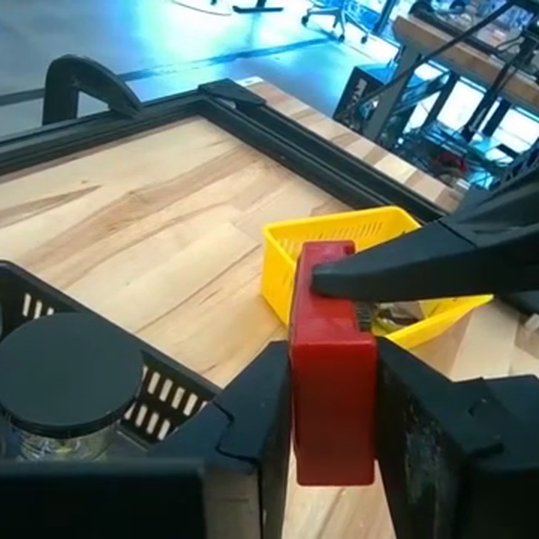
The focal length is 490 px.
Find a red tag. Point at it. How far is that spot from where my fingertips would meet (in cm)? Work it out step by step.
Where the fingertips would meet: at (332, 359), depth: about 11.0 cm
Red tag: at (328, 373), depth: about 9.1 cm
Forward = object depth - fingertip depth = 9.1 - 11.0 = -1.9 cm
Right of the fingertips: about -0.2 cm
Down from the fingertips: about 0.0 cm
Distance = sqrt(forward^2 + right^2 + down^2) = sqrt((-1.9)^2 + (-0.2)^2 + 0.0^2) = 1.9 cm
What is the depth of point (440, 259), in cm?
10.3
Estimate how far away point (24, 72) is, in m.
2.172
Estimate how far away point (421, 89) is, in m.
2.398
